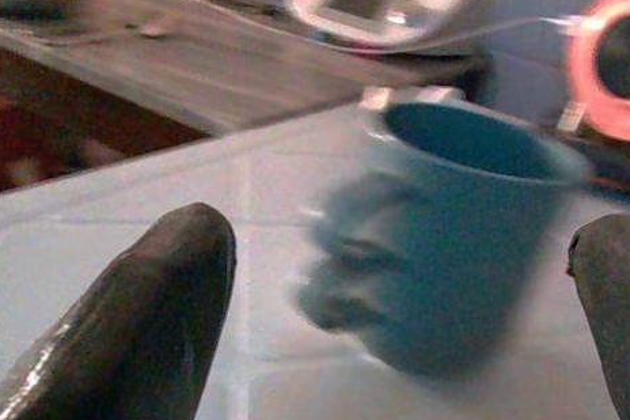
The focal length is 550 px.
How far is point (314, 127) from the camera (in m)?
0.460
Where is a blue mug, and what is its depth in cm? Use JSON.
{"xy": [431, 241], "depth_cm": 17.5}
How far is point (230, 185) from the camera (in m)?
0.333
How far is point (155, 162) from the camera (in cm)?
33.8
